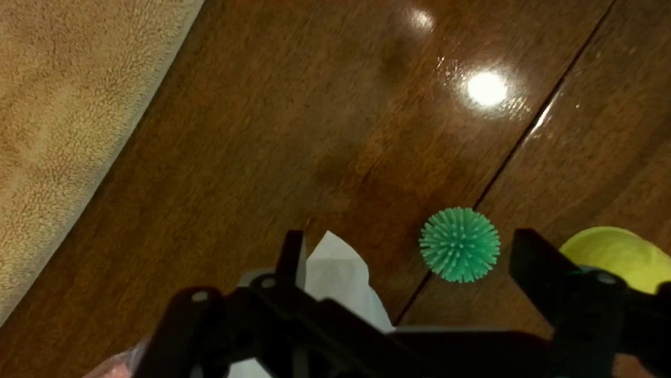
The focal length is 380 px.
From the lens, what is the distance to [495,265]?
0.213m

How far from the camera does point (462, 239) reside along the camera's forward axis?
0.600 ft

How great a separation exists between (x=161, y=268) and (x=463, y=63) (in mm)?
207

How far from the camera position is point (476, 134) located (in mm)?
210

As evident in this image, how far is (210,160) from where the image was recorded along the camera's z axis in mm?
221

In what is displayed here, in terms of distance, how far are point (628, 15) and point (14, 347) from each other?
1.296 feet

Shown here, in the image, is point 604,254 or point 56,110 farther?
point 56,110

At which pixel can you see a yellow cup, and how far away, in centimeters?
(618, 249), 18.4 centimeters

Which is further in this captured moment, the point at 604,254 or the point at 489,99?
the point at 489,99

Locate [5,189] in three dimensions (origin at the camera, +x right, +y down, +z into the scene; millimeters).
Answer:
(-187, -1, 217)

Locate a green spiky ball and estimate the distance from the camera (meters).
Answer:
(459, 245), 0.182 meters

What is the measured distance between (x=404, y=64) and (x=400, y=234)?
0.308ft

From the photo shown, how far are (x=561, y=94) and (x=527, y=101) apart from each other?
0.018 m

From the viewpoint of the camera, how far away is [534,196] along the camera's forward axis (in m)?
0.209

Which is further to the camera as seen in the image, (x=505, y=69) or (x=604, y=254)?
(x=505, y=69)

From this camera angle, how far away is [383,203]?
0.215 m

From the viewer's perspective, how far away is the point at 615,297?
4.15 inches

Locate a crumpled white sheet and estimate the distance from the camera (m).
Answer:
[341, 268], 0.217 m

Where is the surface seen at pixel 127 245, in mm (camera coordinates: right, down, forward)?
(-125, 32, 227)

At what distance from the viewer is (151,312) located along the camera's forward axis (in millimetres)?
228
